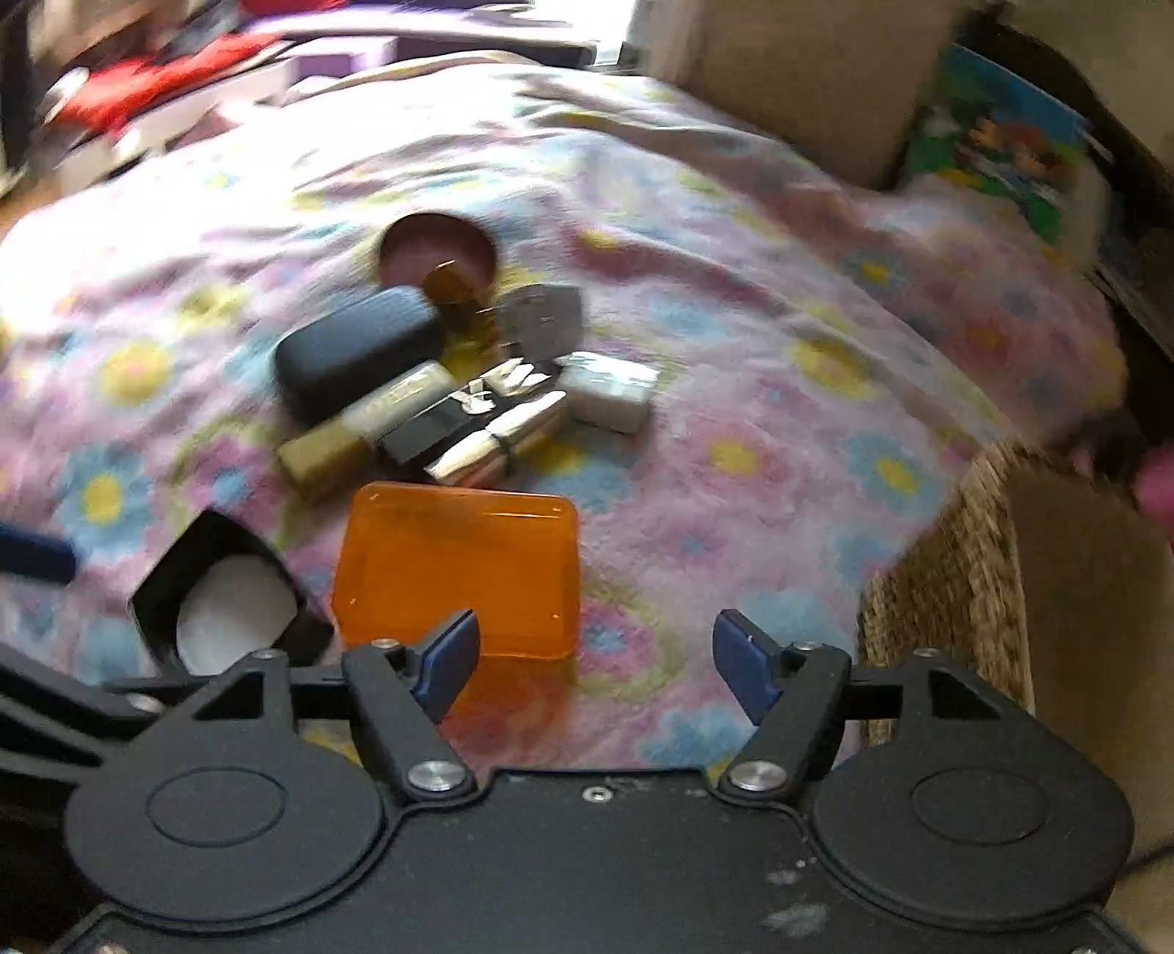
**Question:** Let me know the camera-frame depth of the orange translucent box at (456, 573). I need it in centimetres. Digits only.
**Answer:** 18.5

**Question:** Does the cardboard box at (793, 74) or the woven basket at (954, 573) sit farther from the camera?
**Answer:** cardboard box

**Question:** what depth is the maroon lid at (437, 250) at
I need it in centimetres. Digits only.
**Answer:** 29.5

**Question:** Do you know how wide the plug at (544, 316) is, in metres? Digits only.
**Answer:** 0.044

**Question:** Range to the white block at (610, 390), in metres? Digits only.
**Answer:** 0.250

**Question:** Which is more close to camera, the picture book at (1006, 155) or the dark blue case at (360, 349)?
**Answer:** dark blue case

